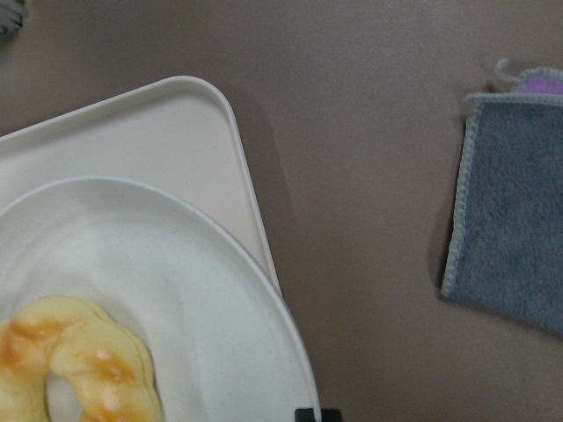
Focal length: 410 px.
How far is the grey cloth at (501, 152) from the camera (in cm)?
21.8
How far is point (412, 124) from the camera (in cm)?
23.3
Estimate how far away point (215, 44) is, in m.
0.255
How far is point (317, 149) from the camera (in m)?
0.243
